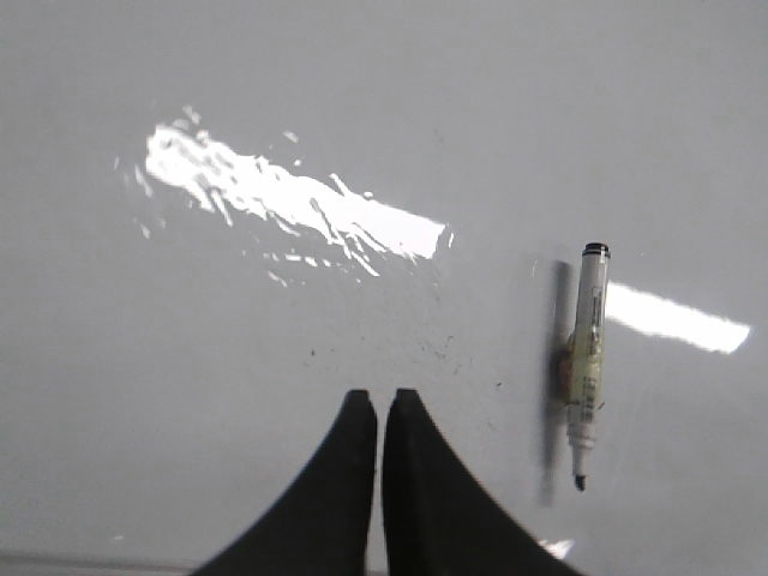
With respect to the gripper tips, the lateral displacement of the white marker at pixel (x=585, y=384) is 0.11 m to the right.
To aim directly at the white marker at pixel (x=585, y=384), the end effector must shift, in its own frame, down.
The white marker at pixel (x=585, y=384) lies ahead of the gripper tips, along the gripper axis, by 0.17 m.
